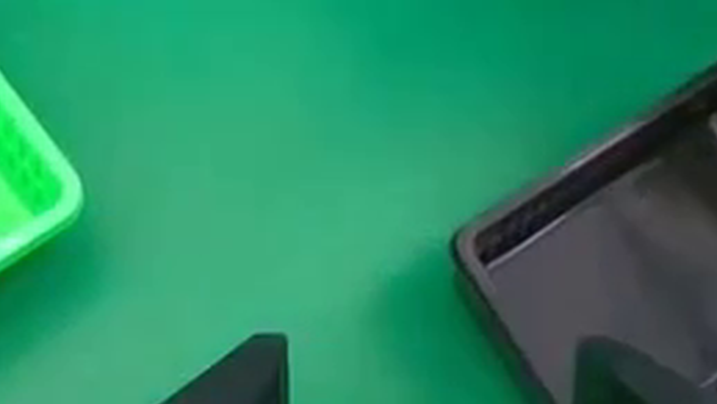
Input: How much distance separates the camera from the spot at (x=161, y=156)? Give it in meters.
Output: Roughly 0.314 m from the viewpoint.
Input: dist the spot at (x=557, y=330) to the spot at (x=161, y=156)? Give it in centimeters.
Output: Roughly 15.4 cm.
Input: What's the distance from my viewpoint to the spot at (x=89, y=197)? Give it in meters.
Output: Looks like 0.305 m.
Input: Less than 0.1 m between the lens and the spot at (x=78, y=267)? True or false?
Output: False.
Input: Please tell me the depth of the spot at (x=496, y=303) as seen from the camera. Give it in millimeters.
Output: It's about 275 mm away.
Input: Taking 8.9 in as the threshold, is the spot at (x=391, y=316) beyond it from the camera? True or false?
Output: True.
